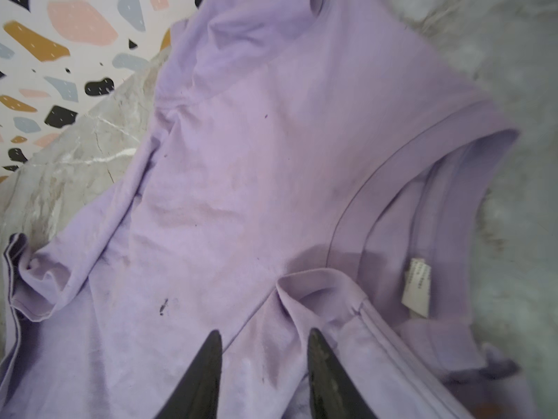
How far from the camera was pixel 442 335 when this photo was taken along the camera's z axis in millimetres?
115

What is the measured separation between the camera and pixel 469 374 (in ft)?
0.409

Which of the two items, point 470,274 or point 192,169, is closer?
point 470,274

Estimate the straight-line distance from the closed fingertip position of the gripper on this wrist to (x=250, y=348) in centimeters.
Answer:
8.2

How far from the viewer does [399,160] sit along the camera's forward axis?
15.5 centimetres

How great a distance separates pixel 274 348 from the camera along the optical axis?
0.151 m

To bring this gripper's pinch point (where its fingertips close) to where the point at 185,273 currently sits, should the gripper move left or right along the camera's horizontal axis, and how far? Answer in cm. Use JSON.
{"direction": "left", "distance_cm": 8.0}

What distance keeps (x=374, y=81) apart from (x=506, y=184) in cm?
9.7

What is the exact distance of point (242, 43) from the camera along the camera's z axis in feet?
0.737

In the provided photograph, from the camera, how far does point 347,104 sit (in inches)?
6.85

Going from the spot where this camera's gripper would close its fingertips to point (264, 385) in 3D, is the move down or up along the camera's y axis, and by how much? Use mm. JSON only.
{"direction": "down", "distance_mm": 49}

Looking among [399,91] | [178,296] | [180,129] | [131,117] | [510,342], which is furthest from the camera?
[131,117]

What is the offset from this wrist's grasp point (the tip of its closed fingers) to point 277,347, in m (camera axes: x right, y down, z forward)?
(0.006, 0.033, 0.056)

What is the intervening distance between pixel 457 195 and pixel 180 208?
217 mm

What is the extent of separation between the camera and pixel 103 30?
10.41 inches

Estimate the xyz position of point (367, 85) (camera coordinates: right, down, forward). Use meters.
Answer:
(0.062, -0.082, 0.170)

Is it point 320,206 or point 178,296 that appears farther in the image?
point 178,296

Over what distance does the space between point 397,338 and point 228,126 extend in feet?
0.636

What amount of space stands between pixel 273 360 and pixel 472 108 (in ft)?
0.599

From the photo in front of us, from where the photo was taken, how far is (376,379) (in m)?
0.119

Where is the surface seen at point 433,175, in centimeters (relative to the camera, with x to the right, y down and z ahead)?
(9.2, -1.9, 14.7)

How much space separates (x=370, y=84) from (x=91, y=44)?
0.334m

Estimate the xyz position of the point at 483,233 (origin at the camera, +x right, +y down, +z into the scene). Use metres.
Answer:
(0.110, 0.012, 0.134)

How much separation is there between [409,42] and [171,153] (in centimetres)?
22.2

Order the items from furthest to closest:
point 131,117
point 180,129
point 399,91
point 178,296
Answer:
1. point 131,117
2. point 180,129
3. point 178,296
4. point 399,91

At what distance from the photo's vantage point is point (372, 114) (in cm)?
16.6
